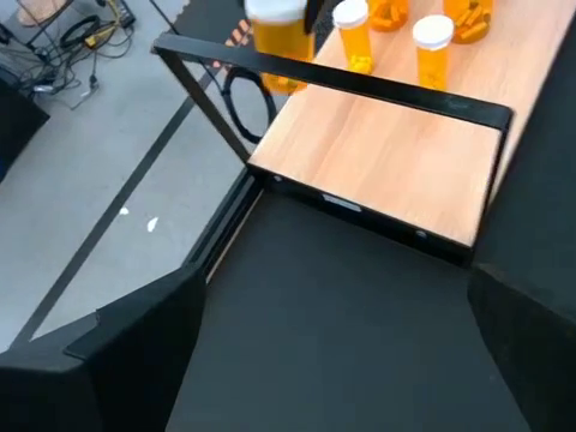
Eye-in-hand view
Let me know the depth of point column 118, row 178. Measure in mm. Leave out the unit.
1732
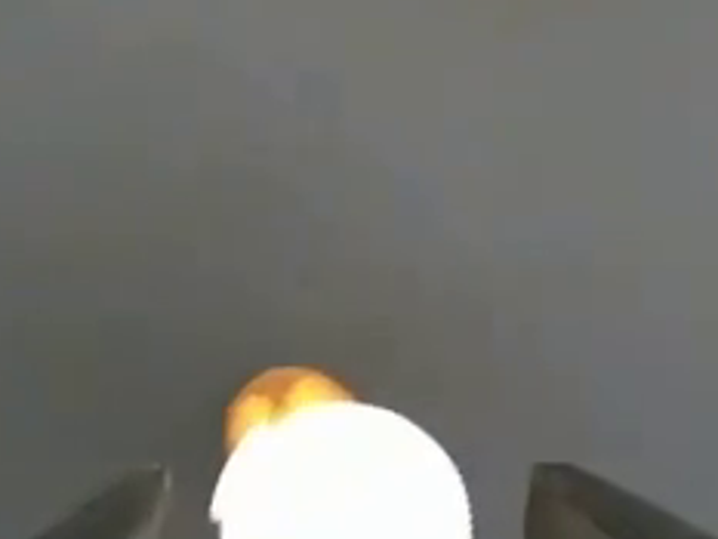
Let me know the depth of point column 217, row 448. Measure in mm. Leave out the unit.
161
